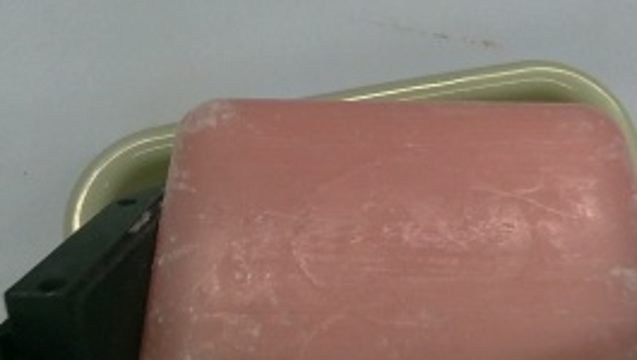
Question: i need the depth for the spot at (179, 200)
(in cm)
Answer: Approximately 7.7 centimetres.

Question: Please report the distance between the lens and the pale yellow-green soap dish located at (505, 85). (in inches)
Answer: 4.5 inches.

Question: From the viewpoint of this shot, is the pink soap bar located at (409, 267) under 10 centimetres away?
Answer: yes

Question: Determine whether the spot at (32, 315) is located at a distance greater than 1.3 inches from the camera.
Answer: yes

